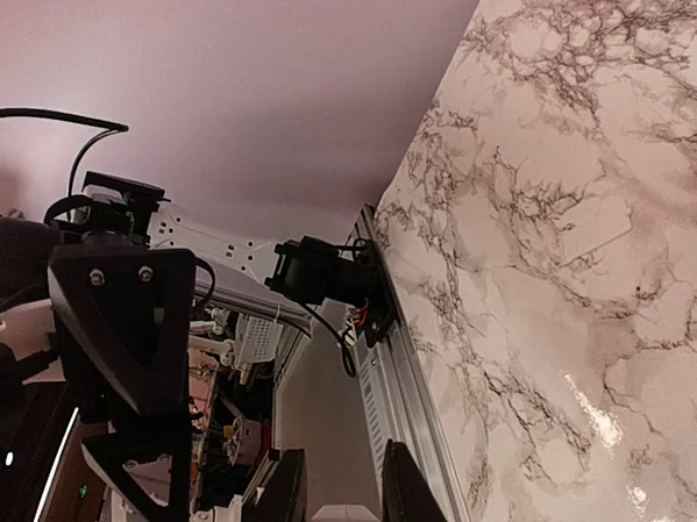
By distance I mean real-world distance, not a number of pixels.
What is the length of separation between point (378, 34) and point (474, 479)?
2.048 ft

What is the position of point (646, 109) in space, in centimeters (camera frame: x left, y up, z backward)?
(-21.1, 10.6, -21.5)

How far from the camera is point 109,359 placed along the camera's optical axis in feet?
0.370

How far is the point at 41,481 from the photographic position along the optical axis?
3.087 meters

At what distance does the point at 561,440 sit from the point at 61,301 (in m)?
0.282

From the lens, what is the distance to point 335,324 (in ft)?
2.327

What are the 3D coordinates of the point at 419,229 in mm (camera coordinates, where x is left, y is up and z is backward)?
(-92, 41, -516)

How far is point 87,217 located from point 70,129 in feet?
1.671

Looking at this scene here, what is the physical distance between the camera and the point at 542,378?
0.831 ft

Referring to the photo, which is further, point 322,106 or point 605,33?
point 322,106

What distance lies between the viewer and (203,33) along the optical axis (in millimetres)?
548

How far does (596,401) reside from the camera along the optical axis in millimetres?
205

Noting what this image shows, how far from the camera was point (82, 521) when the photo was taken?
3109mm

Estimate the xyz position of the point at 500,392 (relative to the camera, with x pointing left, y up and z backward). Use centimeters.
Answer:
(-12.1, -10.3, -29.0)

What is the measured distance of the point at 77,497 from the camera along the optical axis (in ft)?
10.648

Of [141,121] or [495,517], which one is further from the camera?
[141,121]

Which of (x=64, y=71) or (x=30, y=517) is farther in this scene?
(x=30, y=517)

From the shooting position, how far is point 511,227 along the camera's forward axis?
33.9cm

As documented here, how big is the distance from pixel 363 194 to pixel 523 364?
1.689 feet

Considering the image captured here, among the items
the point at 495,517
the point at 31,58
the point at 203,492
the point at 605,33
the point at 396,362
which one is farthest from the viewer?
the point at 203,492

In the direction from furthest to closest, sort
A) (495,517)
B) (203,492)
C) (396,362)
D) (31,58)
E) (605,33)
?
(203,492) > (31,58) > (396,362) > (605,33) > (495,517)

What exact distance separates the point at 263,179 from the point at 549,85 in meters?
0.515

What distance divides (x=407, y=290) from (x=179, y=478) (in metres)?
0.374
